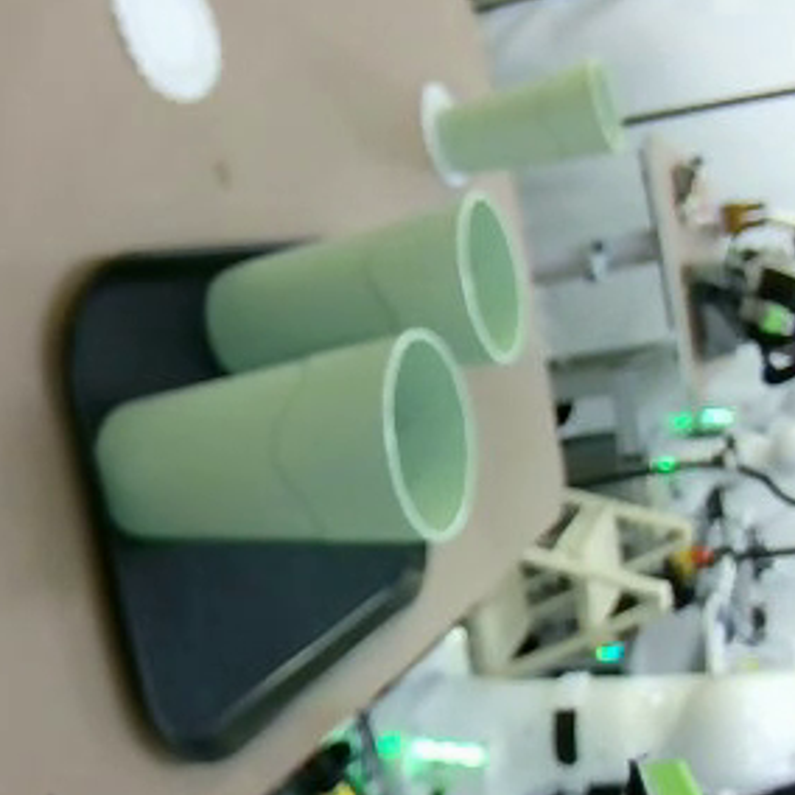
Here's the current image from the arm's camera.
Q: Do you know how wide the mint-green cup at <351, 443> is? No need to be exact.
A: 0.07 metres
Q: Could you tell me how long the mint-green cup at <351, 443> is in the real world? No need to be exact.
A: 0.17 metres
